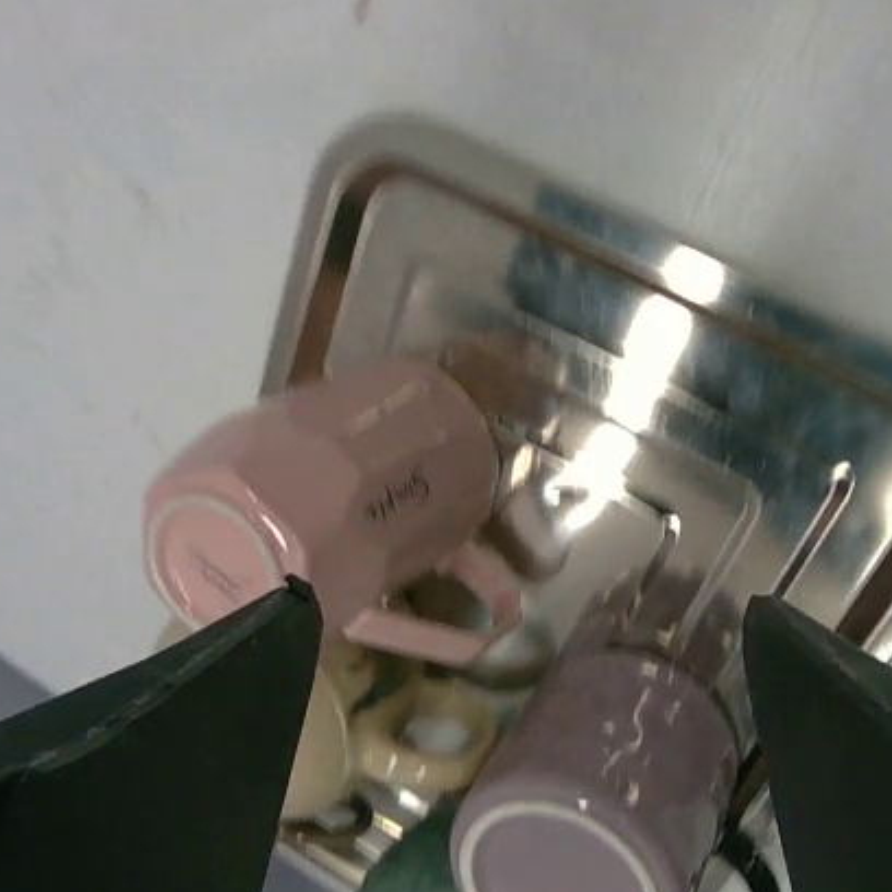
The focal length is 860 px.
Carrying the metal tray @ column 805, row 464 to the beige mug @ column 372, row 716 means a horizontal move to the left in the frame.
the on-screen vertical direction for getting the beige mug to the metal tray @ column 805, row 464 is up
